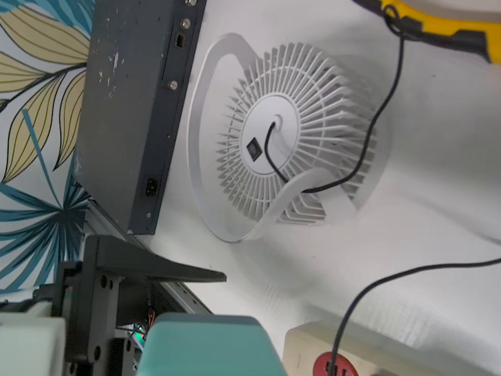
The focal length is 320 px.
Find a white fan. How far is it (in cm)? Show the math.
Location: (297, 91)
Endpoints: (269, 52), (301, 224)
Span in pixels = √((301 − 269)² + (224 − 52)²) = 175 px
Actual span ≈ 12.7 cm
Depth = focal length × actual span ÷ span in pixels = 320 × 12.7 ÷ 175 = 23.2 cm
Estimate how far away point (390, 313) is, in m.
0.234
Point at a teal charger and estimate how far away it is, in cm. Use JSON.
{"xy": [212, 367], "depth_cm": 7.3}
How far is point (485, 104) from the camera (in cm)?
19.6
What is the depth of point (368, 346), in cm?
24.0
